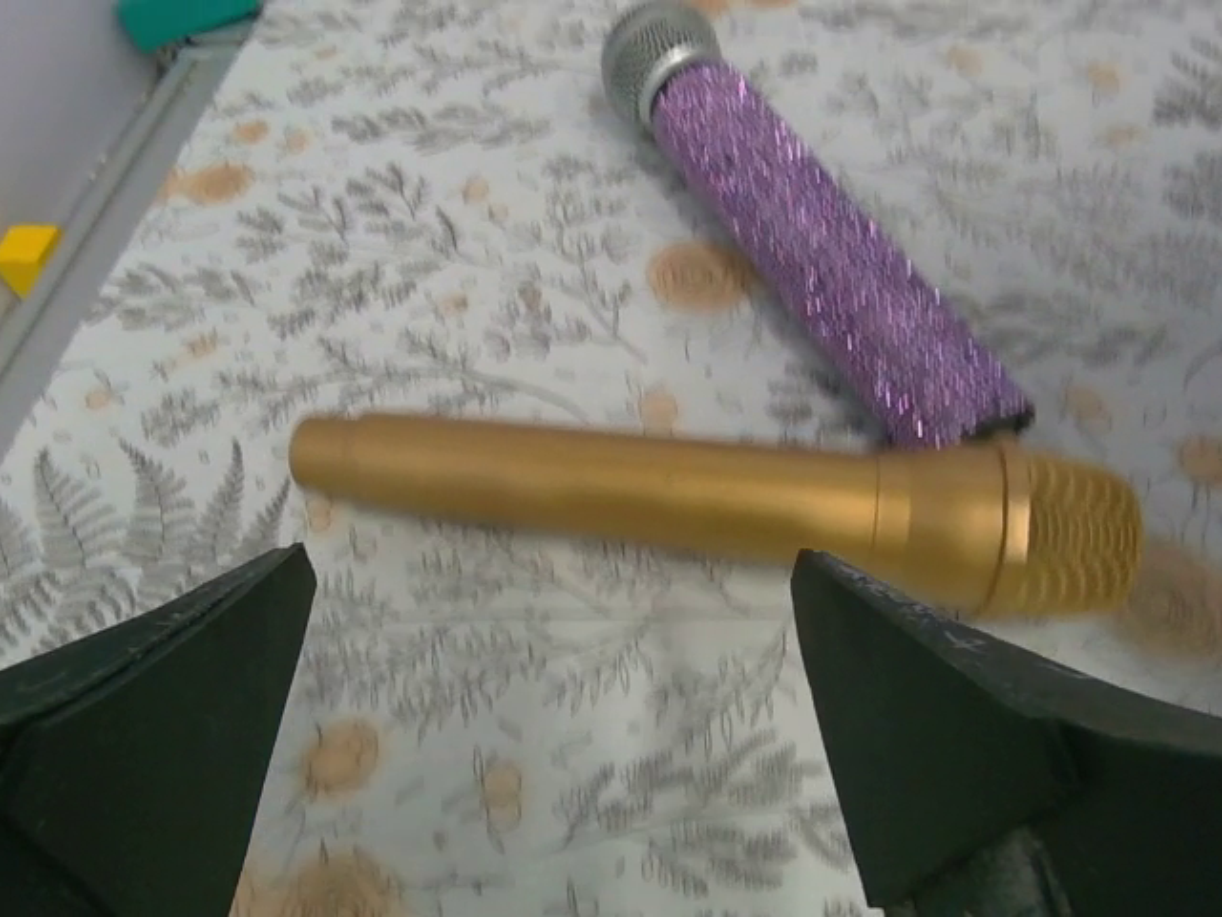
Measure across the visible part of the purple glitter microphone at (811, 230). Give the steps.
Physical size ≈ 3.7 cm
Edge pixels: (762, 272), (849, 200)
Size in the image = sqrt((849 - 762)^2 + (272 - 200)^2) = 113 px
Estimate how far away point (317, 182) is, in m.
0.365
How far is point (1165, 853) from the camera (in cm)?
5.8
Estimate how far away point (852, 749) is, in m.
0.118
